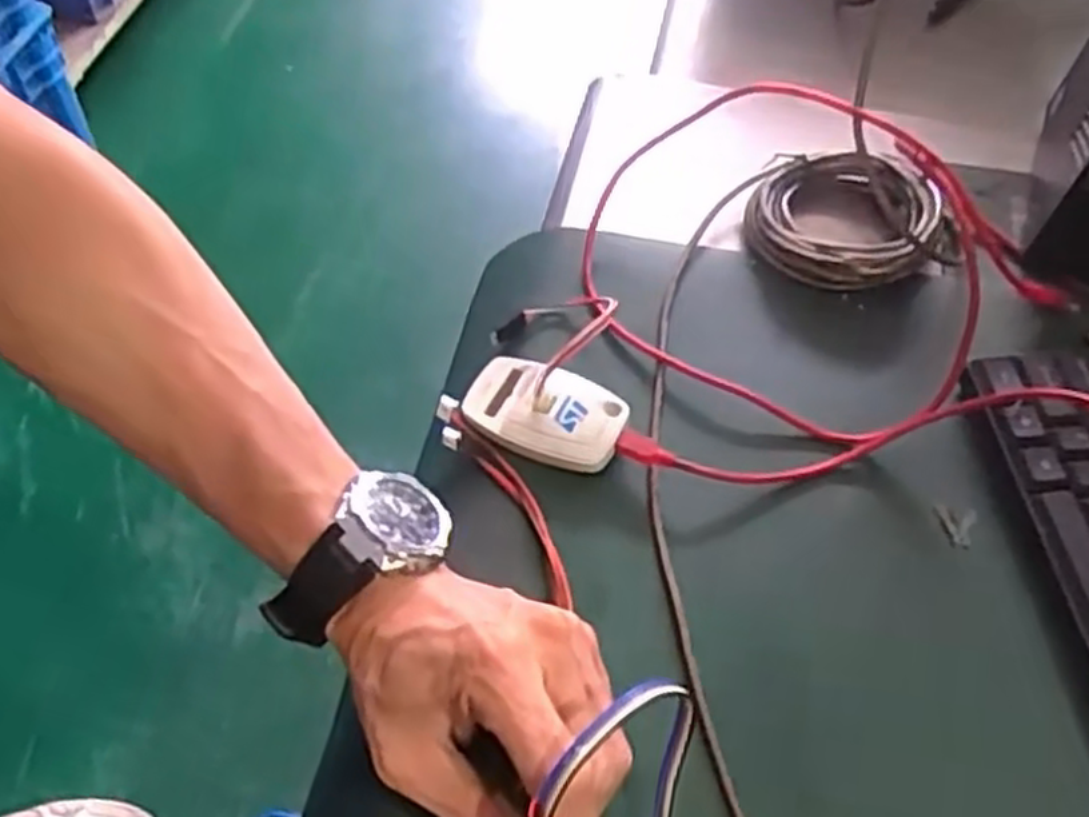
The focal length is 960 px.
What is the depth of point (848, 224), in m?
0.518
